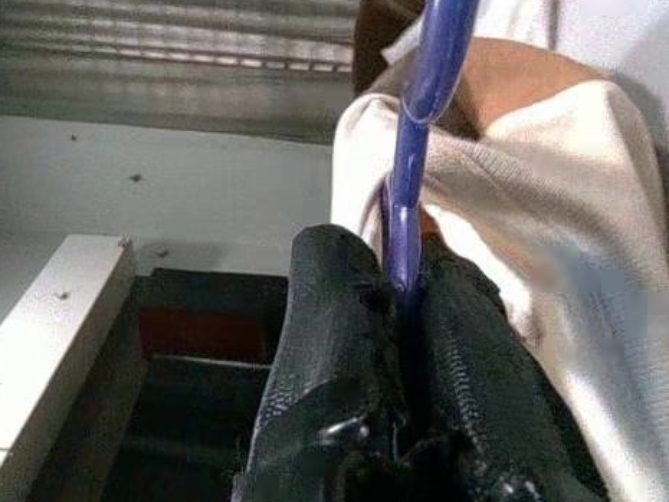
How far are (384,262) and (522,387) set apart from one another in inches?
1.15

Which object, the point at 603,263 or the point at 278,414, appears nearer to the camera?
the point at 278,414

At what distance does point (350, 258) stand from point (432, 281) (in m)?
0.012

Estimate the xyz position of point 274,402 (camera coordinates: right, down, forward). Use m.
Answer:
(-0.007, 0.017, 0.066)

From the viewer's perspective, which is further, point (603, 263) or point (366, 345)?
point (603, 263)

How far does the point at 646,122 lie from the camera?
0.566 ft

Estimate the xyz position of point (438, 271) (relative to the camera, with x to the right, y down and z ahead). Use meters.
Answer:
(0.015, 0.003, 0.082)

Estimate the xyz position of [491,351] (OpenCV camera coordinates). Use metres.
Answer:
(0.018, 0.012, 0.068)

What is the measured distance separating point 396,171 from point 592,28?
189 mm

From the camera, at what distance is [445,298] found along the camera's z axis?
0.251 feet

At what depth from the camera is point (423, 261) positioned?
0.086m

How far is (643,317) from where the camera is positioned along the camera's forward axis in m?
0.138

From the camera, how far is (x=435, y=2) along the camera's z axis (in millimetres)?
64

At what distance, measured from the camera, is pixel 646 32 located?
0.603ft

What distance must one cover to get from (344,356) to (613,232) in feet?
0.358

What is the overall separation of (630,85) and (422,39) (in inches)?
5.91

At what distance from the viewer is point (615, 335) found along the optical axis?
5.42 inches

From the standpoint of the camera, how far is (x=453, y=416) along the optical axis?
6.3 centimetres

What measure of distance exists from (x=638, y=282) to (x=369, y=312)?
3.87 inches

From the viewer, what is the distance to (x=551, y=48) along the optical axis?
27.7 centimetres
